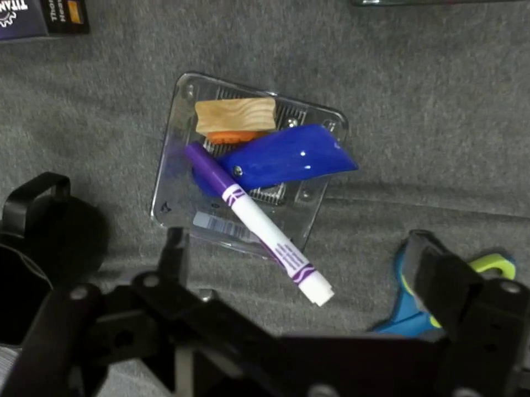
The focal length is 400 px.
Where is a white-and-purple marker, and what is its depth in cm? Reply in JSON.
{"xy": [258, 220], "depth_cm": 26.0}
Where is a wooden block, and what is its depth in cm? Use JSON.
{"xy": [236, 115], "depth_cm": 25.6}
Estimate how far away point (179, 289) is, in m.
0.113
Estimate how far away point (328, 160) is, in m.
0.237
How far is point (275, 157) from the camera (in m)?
0.255
